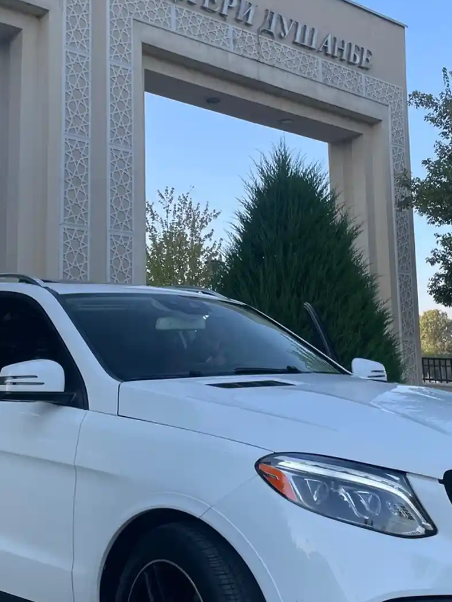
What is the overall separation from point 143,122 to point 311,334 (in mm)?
6256

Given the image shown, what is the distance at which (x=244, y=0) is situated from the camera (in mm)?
16932

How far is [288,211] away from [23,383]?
22.8 feet

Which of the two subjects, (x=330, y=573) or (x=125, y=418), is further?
(x=125, y=418)

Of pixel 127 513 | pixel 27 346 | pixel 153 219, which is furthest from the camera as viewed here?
pixel 153 219

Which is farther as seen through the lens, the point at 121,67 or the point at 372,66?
the point at 372,66

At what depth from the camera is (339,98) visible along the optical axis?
18.9 meters

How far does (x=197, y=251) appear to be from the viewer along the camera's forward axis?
977 inches

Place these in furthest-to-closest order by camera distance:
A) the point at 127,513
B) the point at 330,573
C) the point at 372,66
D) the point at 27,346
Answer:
the point at 372,66
the point at 27,346
the point at 127,513
the point at 330,573

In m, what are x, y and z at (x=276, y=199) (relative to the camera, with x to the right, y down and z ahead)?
(0.56, -1.13, 10.16)

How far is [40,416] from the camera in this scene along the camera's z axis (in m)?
3.64

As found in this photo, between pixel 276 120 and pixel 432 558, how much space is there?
16.8m

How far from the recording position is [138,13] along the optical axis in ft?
49.6

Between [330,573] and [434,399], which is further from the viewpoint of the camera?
[434,399]

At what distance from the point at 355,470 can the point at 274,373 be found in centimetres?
126

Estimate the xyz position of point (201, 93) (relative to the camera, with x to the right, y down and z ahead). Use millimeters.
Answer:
(-458, -3912, 17053)

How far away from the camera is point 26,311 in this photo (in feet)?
13.6

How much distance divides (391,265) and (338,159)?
275 centimetres

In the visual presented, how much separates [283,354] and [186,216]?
21221mm

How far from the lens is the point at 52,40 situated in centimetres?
1379

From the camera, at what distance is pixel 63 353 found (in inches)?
149

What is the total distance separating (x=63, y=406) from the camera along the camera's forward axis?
358 cm

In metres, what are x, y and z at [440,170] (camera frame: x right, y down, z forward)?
(4.26, -2.62, 18.18)
